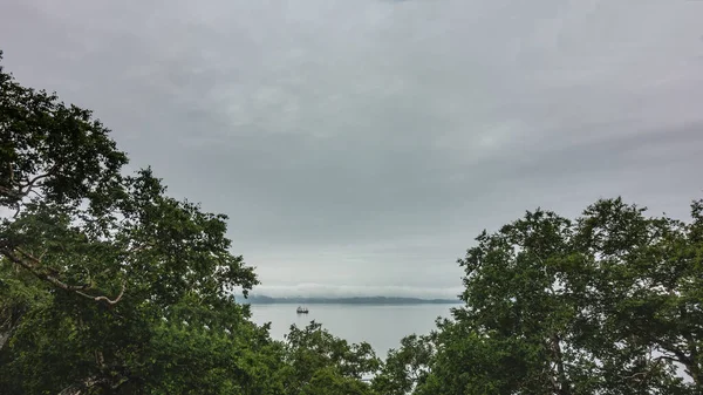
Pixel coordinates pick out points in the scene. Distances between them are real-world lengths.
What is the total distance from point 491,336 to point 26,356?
19.0 metres

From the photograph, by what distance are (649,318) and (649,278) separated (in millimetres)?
1709

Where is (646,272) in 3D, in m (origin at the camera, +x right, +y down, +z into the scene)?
(12.57, 3.20, 15.32)

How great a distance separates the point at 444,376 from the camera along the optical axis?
1719cm

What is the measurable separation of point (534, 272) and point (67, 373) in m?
19.8

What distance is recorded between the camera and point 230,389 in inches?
514

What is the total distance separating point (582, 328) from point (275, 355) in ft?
49.4

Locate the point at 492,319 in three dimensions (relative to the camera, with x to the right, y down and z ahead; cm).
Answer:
(716, 618, 1820)

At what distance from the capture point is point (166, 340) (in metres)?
12.1

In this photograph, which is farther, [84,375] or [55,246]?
[84,375]

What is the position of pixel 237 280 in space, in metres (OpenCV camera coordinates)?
(-5.08, 3.70, 15.97)

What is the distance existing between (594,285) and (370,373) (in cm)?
1659

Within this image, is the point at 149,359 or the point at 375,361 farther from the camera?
the point at 375,361

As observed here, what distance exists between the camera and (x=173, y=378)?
12.4 metres

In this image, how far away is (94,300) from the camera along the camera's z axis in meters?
10.8

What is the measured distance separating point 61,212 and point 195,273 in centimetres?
448

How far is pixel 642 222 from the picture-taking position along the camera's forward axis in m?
17.4

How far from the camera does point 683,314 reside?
1385 centimetres

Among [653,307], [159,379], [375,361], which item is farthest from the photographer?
[375,361]

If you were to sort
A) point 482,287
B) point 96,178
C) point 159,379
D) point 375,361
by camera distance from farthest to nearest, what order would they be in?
point 375,361, point 482,287, point 159,379, point 96,178

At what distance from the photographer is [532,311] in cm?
1720

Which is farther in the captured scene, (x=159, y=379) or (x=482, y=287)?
(x=482, y=287)

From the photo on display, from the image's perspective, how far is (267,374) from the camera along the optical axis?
1516 cm
